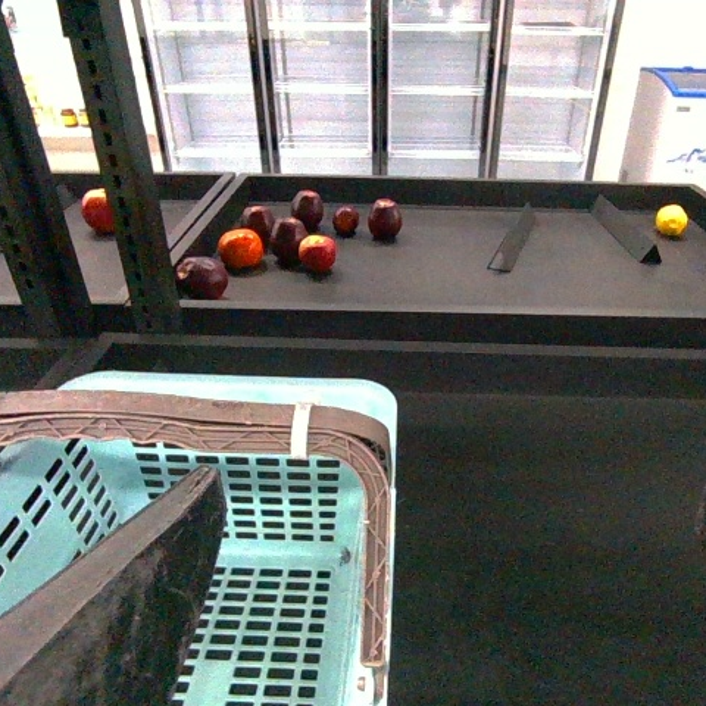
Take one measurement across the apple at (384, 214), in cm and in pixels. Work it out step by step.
Physical size ≈ 8.9 cm
Edge pixels: (384, 199), (384, 240)
Size in the image = 240 - 199 = 41 px
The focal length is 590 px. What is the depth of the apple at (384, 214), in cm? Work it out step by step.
Depth = focal length · physical size / size in the image = 590 · 8.9 / 41 = 128.1 cm
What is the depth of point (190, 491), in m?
0.09
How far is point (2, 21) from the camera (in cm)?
65.8
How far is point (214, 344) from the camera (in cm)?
79.4
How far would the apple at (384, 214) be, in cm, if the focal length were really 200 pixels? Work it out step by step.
Depth = focal length · physical size / size in the image = 200 · 8.9 / 41 = 43.4 cm
